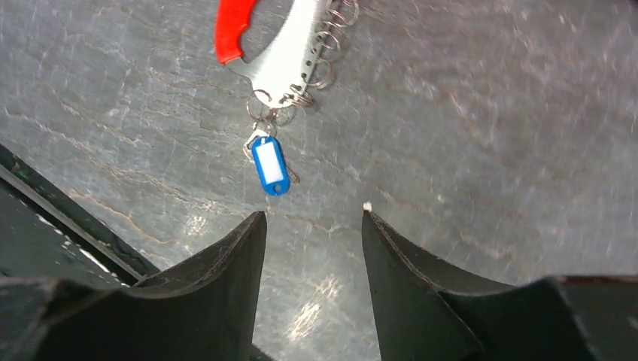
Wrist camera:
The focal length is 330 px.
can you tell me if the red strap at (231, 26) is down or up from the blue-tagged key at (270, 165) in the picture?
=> Up.
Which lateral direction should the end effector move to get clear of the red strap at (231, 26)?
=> Right.
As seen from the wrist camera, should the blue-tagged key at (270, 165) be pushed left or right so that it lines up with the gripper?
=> Right.
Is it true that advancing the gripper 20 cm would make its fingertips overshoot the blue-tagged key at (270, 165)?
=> Yes.
